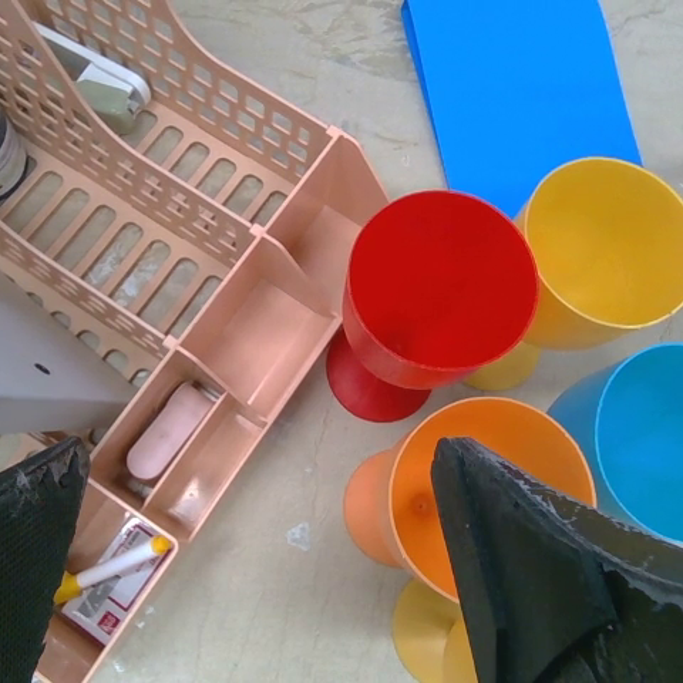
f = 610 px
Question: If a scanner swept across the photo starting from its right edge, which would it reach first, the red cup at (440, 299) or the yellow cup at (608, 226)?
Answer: the yellow cup

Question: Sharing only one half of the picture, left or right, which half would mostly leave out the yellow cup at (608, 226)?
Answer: left

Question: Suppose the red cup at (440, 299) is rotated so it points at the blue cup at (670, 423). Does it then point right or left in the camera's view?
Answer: right

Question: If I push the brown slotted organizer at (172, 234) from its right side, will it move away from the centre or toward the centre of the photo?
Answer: away from the centre

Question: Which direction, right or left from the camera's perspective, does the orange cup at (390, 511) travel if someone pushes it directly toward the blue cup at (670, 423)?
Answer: right

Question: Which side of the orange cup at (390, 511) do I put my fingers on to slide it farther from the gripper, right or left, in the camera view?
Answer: left

